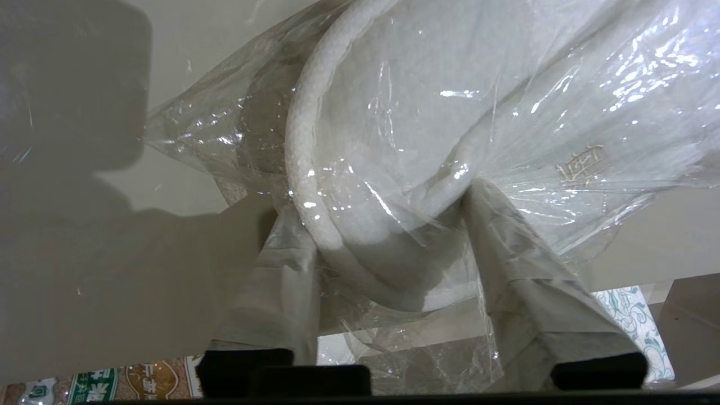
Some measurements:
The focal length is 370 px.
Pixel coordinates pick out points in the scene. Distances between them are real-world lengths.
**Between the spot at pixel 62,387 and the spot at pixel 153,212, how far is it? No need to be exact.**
Somewhere around 195 mm.

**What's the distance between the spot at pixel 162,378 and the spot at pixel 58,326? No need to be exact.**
It comes to 79 mm.

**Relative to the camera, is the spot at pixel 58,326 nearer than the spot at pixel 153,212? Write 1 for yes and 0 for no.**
0

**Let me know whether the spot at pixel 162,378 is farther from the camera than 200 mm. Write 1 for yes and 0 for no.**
1

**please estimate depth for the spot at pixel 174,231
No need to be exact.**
Its depth is about 162 mm.

